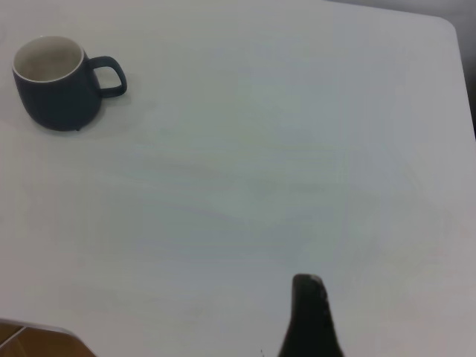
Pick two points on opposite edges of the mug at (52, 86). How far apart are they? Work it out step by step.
Actual size ≈ 9.8 cm
Opposite edges: (26, 109), (87, 57)
Size in pixels = sqrt((87 - 26)^2 + (109 - 57)^2) = 80 px
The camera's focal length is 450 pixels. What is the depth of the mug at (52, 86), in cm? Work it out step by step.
Depth = focal length * actual size / size in pixels = 450 * 9.8 / 80 = 55.1 cm
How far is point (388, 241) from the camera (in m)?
0.503
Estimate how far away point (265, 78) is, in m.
0.624
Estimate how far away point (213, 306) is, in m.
0.459
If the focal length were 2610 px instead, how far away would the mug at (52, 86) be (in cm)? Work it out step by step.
Depth = focal length * actual size / size in pixels = 2610 * 9.8 / 80 = 319.7 cm
